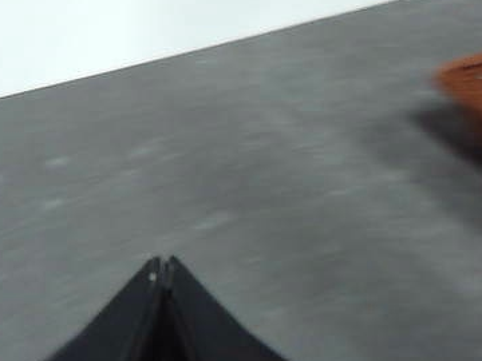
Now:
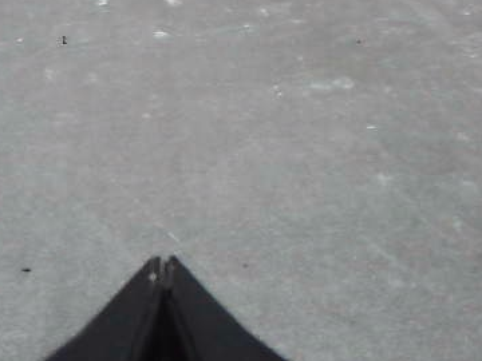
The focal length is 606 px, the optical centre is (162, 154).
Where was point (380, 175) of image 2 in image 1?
[269, 311]
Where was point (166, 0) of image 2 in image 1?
[51, 162]
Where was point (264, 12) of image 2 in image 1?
[141, 153]
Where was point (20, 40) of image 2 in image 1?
out of view
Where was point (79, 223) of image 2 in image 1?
out of view
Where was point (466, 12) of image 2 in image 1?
[309, 109]
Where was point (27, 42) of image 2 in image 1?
out of view
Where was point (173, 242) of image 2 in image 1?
out of view
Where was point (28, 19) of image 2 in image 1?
out of view
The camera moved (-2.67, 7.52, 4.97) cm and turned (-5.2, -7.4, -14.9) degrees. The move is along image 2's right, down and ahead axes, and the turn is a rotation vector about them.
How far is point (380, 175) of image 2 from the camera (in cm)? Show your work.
Same point in image 1: (269, 311)
Lens distortion: small
With the camera's turn undone = (269, 311) rotated by (5.2, 7.4, 14.9) degrees = (310, 290)
Parallax in y = 290 - 175 = 115 px
Pixels from centre = 290 - 154 = 136 px
Depth = (focal length * move down - pixels from centre * move ahead) / parallax = (606 * 7.52 - 136 * 4.97) / 115 = (4557.12 - 675.92) / 115 = 3881.2 / 115 = 33.7 cm
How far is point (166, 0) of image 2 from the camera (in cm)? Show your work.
Same point in image 1: (51, 162)
Lens distortion: small
With the camera's turn undone = (51, 162) rotated by (5.2, 7.4, 14.9) degrees = (138, 89)
Parallax in y = 89 - 0 = 89 px
Pixels from centre = 89 - 154 = -65 px
Depth = (focal length * move down - pixels from centre * move ahead) / parallax = (606 * 7.52 - (-65) * 4.97) / 89 = (4557.12 - (-323.05)) / 89 = 4880.17 / 89 = 54.8 cm
